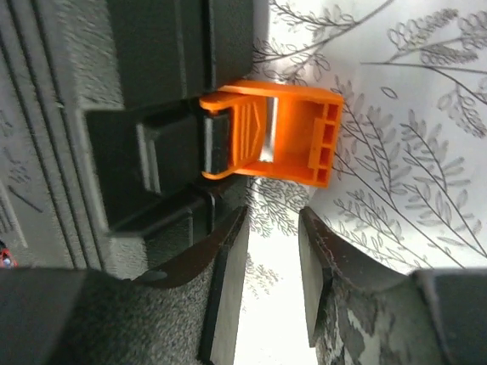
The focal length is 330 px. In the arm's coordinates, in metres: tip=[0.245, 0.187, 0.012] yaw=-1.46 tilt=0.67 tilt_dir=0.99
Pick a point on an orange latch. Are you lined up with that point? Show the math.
Orange latch: at (308, 113)
Where the gripper would land if it went straight down: (283, 204)
Gap right in the picture ≈ 0.012 m
Gap up in the picture ≈ 0.047 m
Picture right, in the arm's axes = (cos(yaw), sin(yaw)) = (cos(-1.46), sin(-1.46)) = (0.111, -0.994)
Picture up, in the arm's axes = (-sin(yaw), cos(yaw)) = (0.994, 0.111)
Move = gap right × picture right + gap up × picture up = 0.012 × (0.111, -0.994) + 0.047 × (0.994, 0.111) = (0.048, -0.007) m
Target = tip + move = (0.245, 0.187) + (0.048, -0.007) = (0.293, 0.180) m
Length of the move = √(0.048² + (-0.007)²) = 0.049 m
Lined up (within 0.02 m)? 0.049 ≥ 0.02, so no
